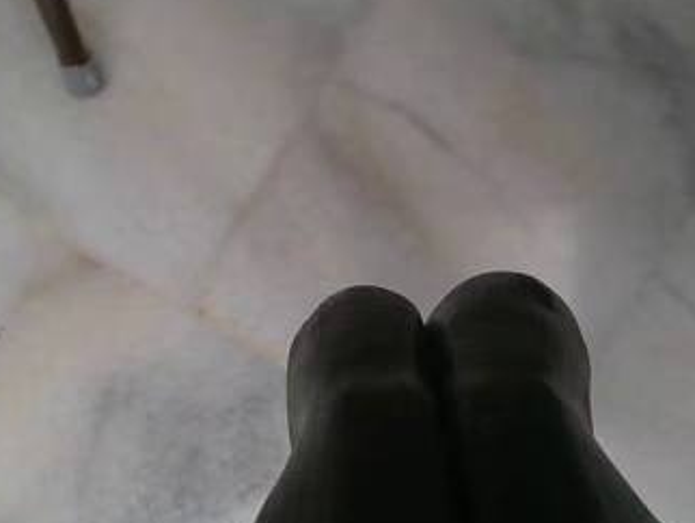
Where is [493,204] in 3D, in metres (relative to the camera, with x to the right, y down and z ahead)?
(0.101, -0.039, 0.612)

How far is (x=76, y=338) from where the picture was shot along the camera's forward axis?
628mm

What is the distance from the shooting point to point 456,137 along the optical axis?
0.619 m

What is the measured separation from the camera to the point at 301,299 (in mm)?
621

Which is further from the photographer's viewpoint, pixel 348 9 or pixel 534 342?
pixel 348 9

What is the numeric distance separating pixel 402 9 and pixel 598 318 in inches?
10.04

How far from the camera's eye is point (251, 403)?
24.52 inches

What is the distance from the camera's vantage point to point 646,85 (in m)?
0.622

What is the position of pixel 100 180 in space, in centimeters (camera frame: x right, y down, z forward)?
(-17.5, -5.7, 62.8)

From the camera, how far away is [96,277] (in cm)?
62.5

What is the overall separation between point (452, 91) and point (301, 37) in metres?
0.112

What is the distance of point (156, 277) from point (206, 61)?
155 mm

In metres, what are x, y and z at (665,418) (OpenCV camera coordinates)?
(0.224, 0.110, 0.611)

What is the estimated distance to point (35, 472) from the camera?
627 mm

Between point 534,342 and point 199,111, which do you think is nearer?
point 534,342

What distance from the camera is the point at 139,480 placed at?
62.2cm

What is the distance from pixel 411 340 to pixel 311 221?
53.6cm

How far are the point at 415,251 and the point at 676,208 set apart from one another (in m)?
0.182

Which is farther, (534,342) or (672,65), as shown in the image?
(672,65)

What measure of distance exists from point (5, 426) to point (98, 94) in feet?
0.804

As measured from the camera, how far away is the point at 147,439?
0.622 m
